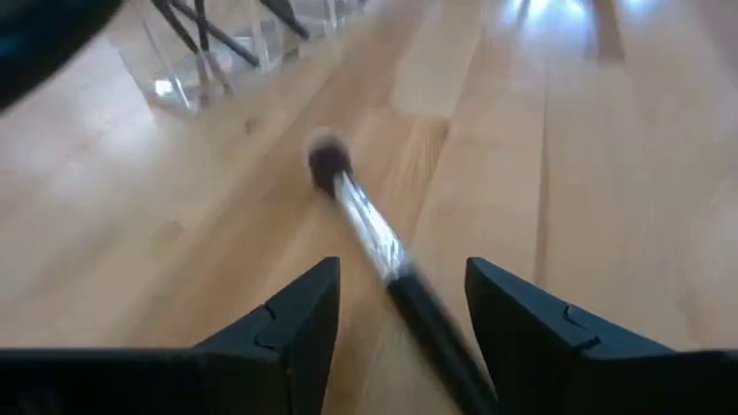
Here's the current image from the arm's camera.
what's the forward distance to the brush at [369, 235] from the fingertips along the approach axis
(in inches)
around 1.3 inches
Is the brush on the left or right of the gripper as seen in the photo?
left
